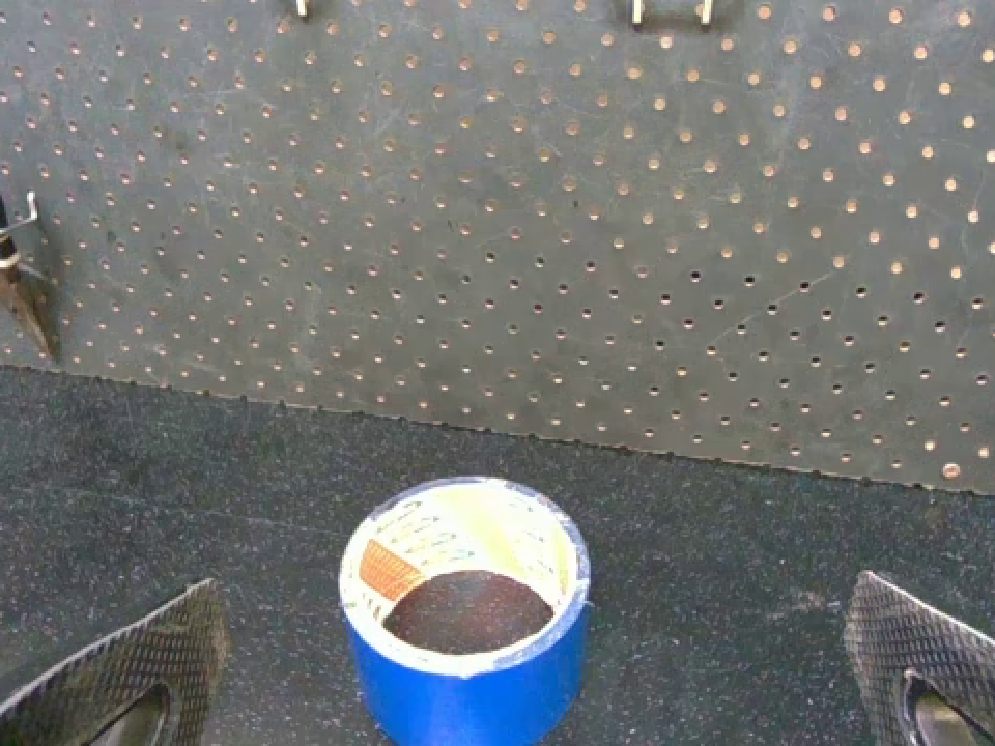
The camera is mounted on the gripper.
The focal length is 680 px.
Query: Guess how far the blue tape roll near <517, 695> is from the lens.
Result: Around 20.5 cm.
